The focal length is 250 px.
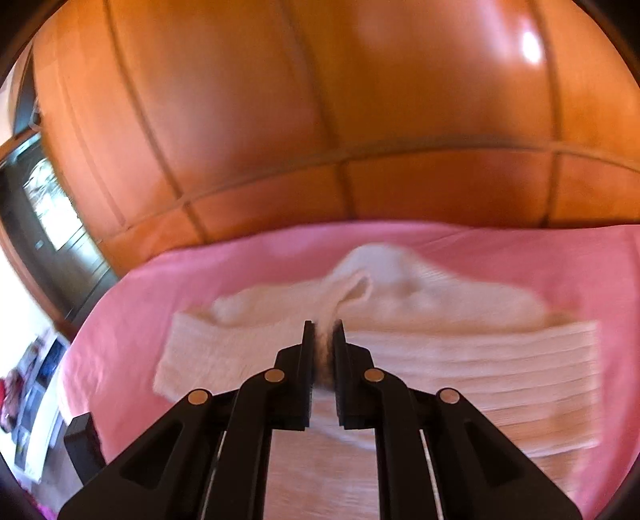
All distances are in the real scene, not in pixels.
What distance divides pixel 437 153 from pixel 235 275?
1.238 feet

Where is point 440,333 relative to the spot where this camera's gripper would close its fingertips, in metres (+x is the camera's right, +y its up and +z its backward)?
(0.114, -0.026, -0.073)

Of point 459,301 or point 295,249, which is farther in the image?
point 295,249

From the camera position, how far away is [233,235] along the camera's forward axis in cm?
48.2

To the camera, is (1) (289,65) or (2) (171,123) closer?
(1) (289,65)

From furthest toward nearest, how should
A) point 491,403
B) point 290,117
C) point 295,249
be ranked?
point 295,249, point 290,117, point 491,403

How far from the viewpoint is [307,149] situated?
327 mm

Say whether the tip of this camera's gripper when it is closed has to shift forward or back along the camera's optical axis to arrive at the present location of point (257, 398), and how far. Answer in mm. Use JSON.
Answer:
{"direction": "back", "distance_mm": 59}

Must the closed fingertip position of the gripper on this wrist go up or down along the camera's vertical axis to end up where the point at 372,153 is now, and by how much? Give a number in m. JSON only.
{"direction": "up", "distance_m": 0.191}

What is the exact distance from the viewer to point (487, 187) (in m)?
0.283

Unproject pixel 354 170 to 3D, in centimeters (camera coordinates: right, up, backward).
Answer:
(5.4, 13.8, -33.2)

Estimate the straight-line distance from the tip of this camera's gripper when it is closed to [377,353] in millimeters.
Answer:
107

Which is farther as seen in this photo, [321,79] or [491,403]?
[321,79]

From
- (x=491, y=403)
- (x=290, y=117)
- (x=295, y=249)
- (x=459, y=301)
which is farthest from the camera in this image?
(x=295, y=249)

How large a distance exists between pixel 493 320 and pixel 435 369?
3.08 inches

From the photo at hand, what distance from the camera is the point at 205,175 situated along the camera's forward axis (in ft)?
1.275

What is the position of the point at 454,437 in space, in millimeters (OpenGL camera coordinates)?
(39, -49, -49)

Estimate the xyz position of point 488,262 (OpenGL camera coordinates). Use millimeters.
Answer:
(230, 5, -270)

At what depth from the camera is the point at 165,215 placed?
477 mm

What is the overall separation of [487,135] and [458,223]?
15.3 cm

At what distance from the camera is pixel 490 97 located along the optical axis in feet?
0.628

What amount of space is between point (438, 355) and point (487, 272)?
149 mm

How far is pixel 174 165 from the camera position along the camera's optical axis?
1.247 feet

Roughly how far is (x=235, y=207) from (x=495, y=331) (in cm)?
44.2

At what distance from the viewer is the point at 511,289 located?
0.200m

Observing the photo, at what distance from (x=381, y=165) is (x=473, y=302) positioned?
0.713ft

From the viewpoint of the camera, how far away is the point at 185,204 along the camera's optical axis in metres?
0.445
